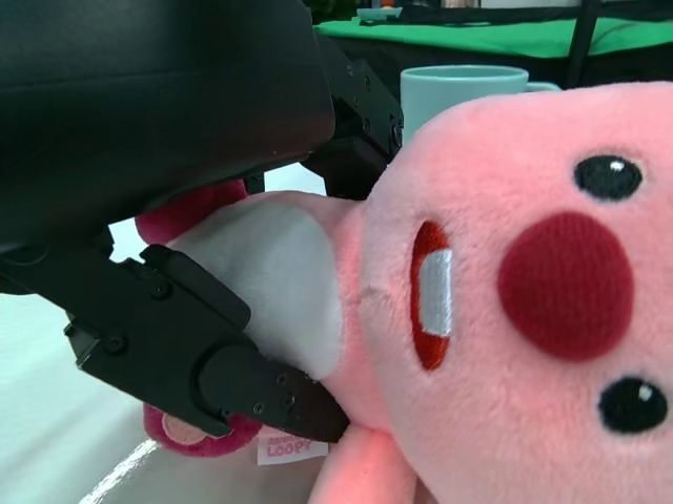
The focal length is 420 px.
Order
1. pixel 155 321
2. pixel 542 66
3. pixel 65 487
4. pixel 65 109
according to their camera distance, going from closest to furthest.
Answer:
1. pixel 65 109
2. pixel 155 321
3. pixel 65 487
4. pixel 542 66

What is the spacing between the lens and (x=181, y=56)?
61 mm

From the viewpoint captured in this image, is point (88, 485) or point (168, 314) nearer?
point (168, 314)

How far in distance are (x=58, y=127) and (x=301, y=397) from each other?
0.227ft

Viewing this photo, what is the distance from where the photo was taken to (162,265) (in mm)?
81

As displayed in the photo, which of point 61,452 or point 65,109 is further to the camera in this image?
point 61,452

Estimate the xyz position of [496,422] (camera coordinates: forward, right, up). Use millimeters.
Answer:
(62, 23, -26)

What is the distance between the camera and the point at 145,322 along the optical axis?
7.7 cm

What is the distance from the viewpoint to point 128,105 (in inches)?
2.27

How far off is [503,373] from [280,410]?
0.164ft

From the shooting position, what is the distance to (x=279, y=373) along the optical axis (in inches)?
3.59

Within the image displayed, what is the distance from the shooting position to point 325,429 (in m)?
0.10

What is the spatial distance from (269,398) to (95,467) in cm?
10.0

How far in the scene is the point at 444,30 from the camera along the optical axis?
2.516 ft

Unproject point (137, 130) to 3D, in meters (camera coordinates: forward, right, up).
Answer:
(0.059, -0.029, 0.017)

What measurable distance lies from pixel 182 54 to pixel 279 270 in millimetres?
45

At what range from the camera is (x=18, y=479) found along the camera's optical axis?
0.14 metres

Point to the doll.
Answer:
(505, 305)
